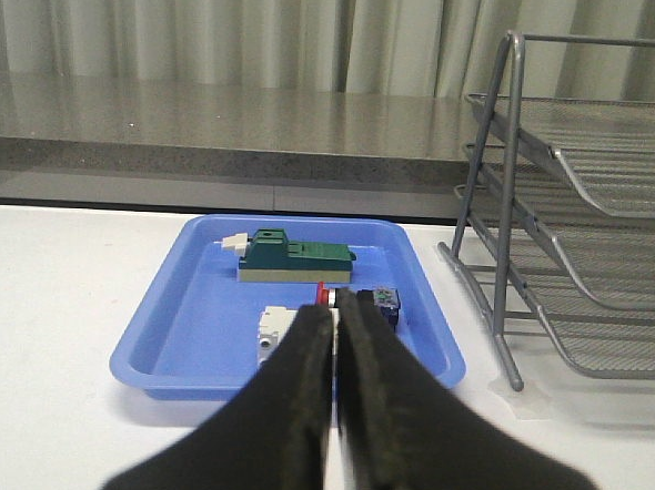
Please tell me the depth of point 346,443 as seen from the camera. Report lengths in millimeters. approximately 98 mm
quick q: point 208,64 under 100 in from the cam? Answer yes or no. yes
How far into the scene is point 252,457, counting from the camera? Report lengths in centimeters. approximately 6.4 cm
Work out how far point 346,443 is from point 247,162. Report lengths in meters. approximately 0.652 m
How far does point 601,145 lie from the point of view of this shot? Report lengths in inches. approximately 22.2 in
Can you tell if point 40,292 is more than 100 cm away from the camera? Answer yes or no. no
